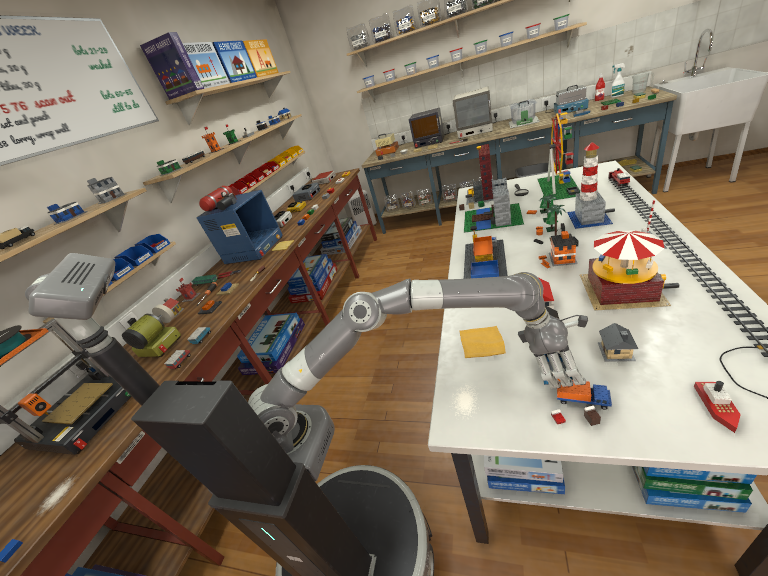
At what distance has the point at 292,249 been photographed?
2.308m

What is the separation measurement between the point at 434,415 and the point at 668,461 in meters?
0.559

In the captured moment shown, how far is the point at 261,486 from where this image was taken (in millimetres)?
755

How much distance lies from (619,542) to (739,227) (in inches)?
102.73

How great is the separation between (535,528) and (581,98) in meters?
3.426

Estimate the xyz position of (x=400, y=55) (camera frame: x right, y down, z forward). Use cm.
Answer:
(17.2, -241.8, 353.0)

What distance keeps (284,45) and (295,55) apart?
0.561 ft

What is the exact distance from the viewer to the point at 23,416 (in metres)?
1.387

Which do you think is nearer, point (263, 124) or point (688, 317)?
point (688, 317)

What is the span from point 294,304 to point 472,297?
2.329 m

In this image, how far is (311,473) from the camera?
3.011 ft

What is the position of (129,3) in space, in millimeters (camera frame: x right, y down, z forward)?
(-1513, -1692, 2018)

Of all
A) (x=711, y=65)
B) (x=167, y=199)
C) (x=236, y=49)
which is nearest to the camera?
(x=167, y=199)

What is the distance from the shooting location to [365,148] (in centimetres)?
417.3

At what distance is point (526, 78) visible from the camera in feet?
11.185

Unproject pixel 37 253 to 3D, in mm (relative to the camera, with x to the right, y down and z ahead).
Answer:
(-1546, -154, 1514)

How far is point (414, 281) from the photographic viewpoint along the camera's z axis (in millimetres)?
864

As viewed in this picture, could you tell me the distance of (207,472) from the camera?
2.533ft

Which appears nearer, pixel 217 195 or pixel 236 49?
pixel 217 195

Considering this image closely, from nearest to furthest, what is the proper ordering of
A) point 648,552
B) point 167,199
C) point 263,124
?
point 648,552 → point 167,199 → point 263,124

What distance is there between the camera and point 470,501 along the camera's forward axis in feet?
3.947

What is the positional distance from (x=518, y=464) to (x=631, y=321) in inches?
24.68

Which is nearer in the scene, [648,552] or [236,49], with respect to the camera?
[648,552]
